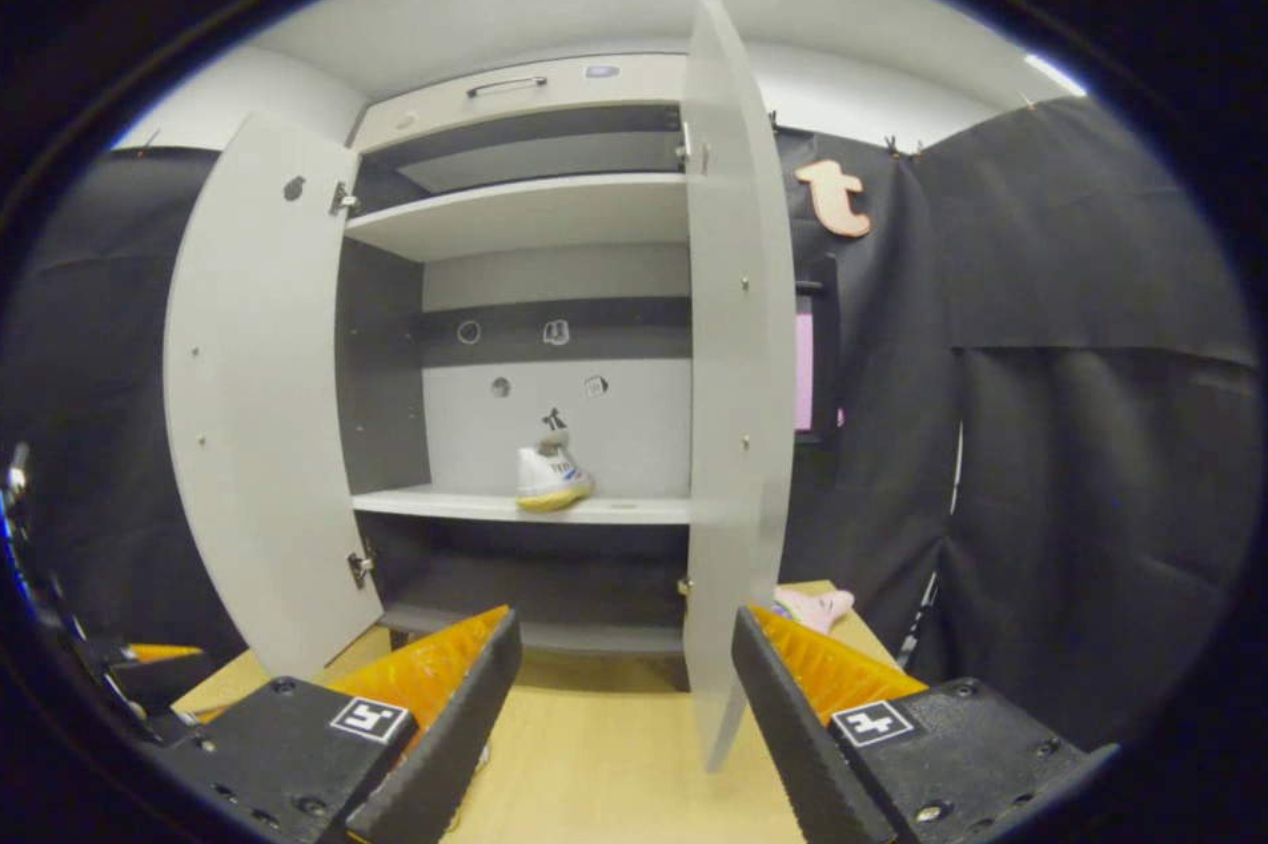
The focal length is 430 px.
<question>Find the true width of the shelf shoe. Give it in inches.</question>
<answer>3 inches</answer>
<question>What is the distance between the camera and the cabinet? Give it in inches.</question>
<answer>26 inches</answer>
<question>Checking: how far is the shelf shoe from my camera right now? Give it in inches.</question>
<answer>18 inches</answer>
